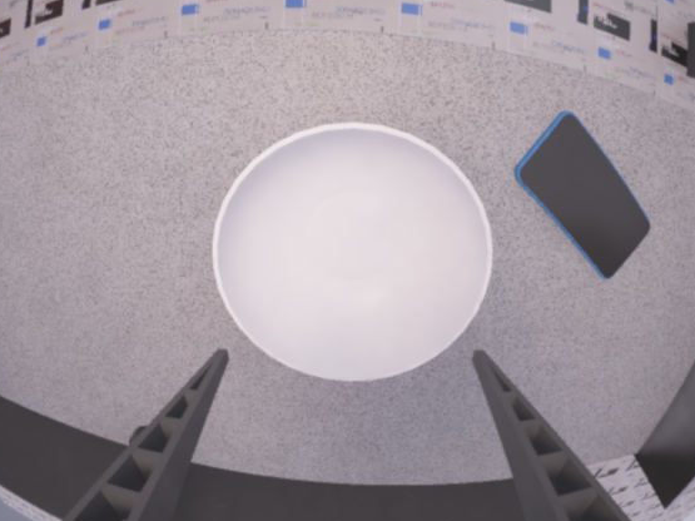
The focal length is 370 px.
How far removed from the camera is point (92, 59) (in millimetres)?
237

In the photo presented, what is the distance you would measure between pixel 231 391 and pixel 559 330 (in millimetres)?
349

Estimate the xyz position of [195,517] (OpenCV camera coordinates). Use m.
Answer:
(-0.253, 0.437, 0.488)

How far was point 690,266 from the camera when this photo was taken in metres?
0.300

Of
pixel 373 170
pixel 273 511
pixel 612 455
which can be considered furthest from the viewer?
pixel 273 511

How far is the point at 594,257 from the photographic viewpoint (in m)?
0.290

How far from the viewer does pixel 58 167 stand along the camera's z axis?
10.87 inches

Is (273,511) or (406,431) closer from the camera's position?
(406,431)

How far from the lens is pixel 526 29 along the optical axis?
845 millimetres

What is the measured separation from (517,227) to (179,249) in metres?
0.293

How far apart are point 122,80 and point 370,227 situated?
9.66 inches

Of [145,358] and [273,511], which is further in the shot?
[273,511]

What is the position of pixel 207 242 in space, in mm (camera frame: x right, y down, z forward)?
(-120, -15, 303)

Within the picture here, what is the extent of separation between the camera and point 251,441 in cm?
40.5

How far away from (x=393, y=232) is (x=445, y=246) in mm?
42

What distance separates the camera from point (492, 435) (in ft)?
1.290

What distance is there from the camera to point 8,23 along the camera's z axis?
2.598 feet
